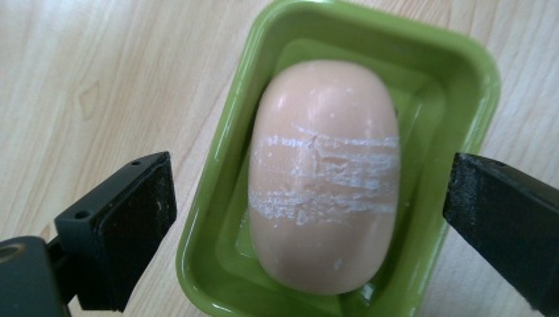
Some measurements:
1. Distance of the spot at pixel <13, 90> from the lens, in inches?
6.3 inches
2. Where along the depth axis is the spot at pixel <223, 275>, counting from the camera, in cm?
12.3 centimeters
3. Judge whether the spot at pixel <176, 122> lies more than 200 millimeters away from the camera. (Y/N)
N
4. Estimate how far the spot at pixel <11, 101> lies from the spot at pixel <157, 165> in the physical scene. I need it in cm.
14.3 centimeters
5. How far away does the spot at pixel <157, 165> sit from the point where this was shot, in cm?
8.5 centimeters
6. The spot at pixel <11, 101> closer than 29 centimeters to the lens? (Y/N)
Y
